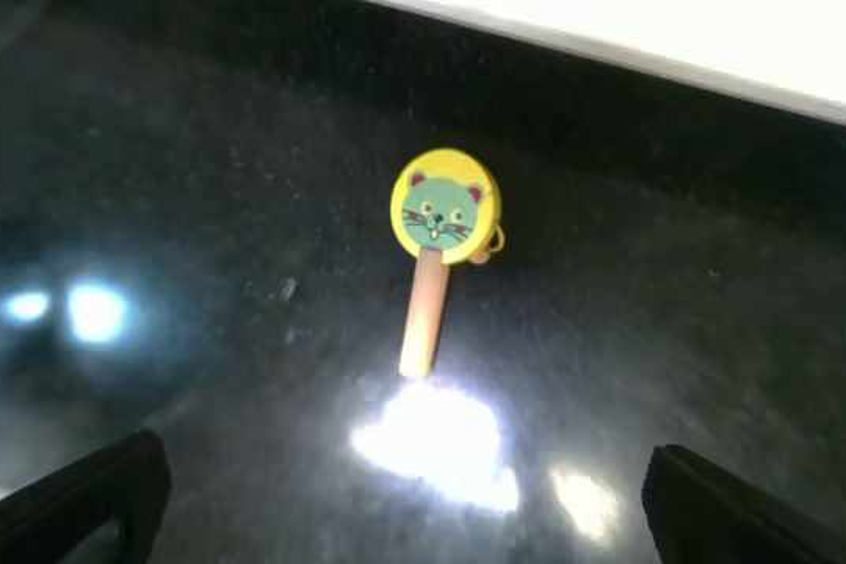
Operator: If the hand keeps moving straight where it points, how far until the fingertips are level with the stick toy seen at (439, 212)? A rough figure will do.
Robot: Roughly 13cm.
